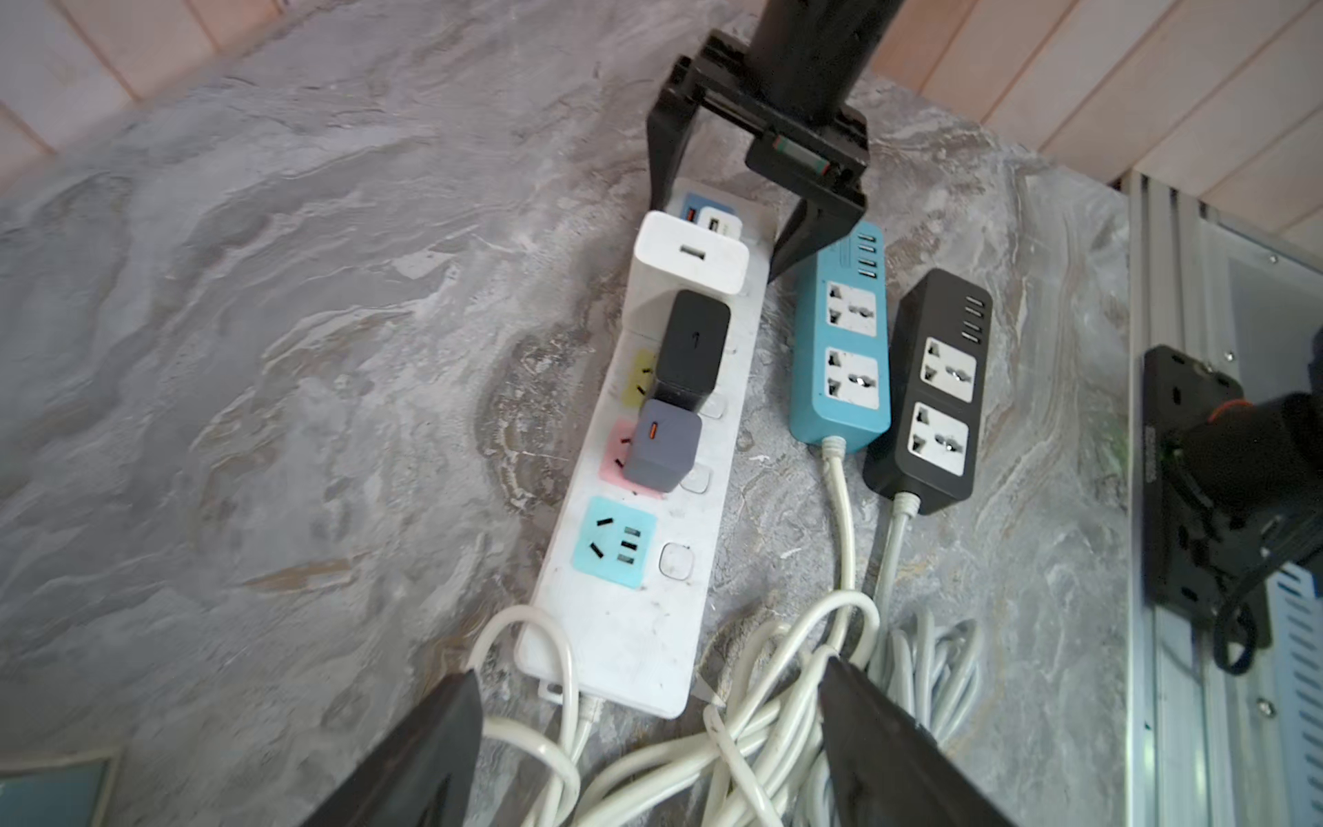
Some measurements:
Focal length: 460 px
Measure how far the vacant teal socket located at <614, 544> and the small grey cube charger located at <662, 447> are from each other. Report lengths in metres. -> Around 0.051 metres, point to point.
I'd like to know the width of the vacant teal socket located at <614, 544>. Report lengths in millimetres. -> Probably around 34 millimetres.
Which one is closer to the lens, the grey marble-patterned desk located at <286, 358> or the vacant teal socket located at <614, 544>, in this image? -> The vacant teal socket is nearer.
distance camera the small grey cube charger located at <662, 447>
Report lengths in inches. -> Maybe 8.1 inches.
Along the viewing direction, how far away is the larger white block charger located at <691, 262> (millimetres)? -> Depth: 221 millimetres.
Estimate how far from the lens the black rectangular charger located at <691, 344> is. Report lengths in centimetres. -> I'd say 21.3 centimetres.
